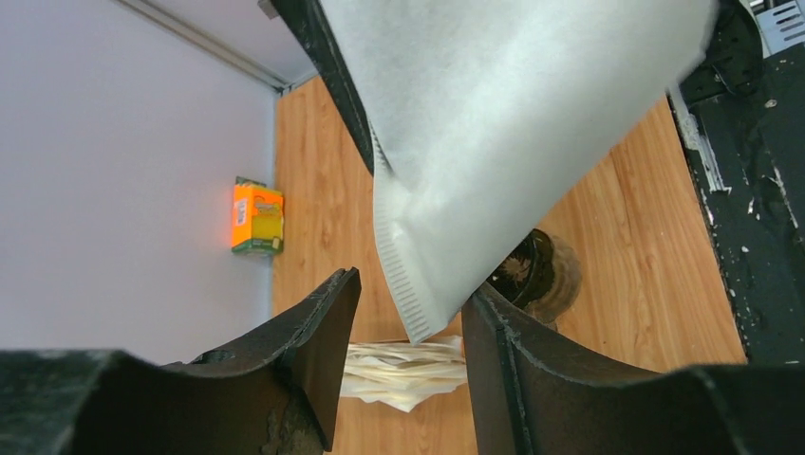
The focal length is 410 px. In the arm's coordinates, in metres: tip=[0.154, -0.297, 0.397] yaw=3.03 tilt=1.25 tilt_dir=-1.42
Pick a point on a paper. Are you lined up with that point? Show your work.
Paper: pixel (507, 87)
Going straight down, the gripper lands at: (623, 325)
Gap right in the image ≈ 0.057 m (as if seen from straight overhead; perspective puts the point's pixel left of the landing spot)
Gap up in the image ≈ 0.038 m
Image right, in the arm's axes = (cos(yaw), sin(yaw)) = (cos(3.03), sin(3.03)) = (-0.994, 0.111)
Image up, in the arm's axes = (-sin(yaw), cos(yaw)) = (-0.111, -0.994)
Move = gap right × image right + gap up × image up = 0.057 × (-0.994, 0.111) + 0.038 × (-0.111, -0.994) = (-0.061, -0.031) m
Goal = tip + move = (0.154, -0.297) + (-0.061, -0.031) = (0.093, -0.328) m
Length of the move = √((-0.061)² + (-0.031)²) = 0.068 m
Lined up (within 0.02 m)? 0.068 ≥ 0.02, so no
